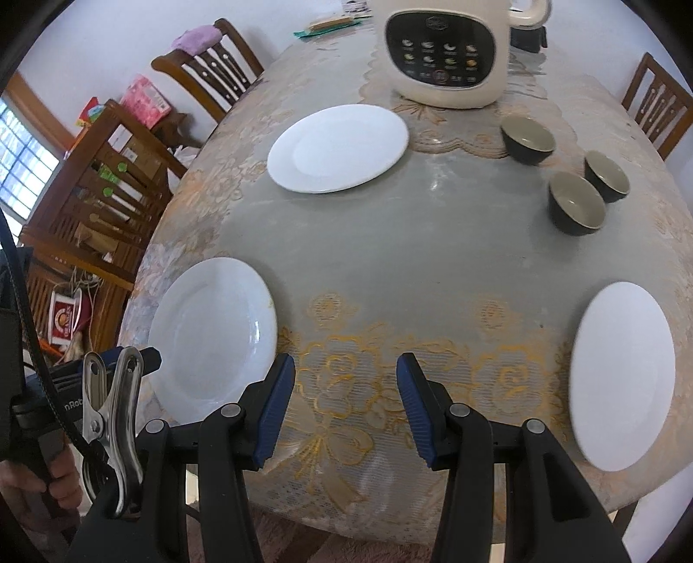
Input: Pixel (500, 360) and pixel (247, 173): which of them is farther from the lens?
Output: Pixel (247, 173).
Input: Would you say the table seen at (412, 259) lies more than 80 millimeters from where the camera is?
Output: Yes.
Input: Is pixel (250, 430) farther from the camera than pixel (339, 312)?
Output: No.
Input: Please report how much more distance separates the camera from pixel (412, 218) than from pixel (354, 447). No need to be exact.
Output: Roughly 51 millimeters.
Input: Depth of pixel (121, 237) from the viewer? No need to be exact.
Output: Roughly 462 millimeters.
Input: Now find how far the table seen at (412, 259) is from pixel (354, 447). No need to be exact.
Output: Roughly 138 millimeters.
Input: need distance pixel (339, 312) to pixel (412, 218)
No need to be exact.
Output: Roughly 94 millimeters.
Input: How far from pixel (121, 237) is pixel (500, 360)? No need to be exact.
Output: Roughly 742 millimeters.
